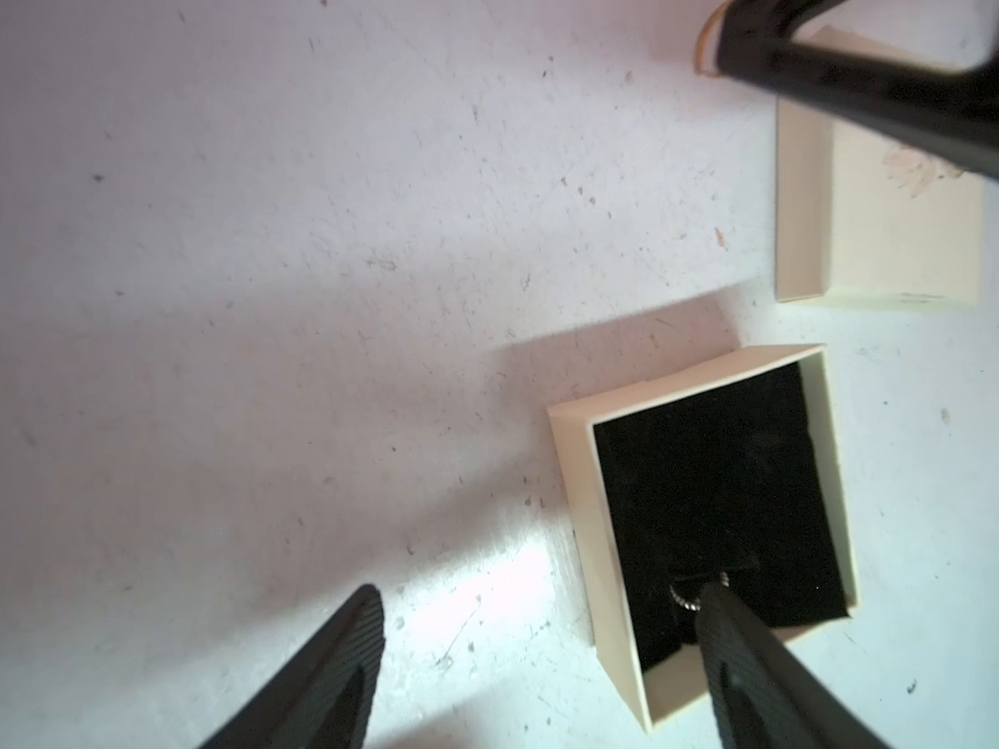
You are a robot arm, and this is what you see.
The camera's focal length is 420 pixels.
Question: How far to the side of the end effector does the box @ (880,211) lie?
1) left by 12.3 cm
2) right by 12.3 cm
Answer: 2

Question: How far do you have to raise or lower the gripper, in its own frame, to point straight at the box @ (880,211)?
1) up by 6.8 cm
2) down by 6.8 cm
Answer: 1

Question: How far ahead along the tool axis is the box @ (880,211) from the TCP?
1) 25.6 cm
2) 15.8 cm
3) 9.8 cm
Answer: 3

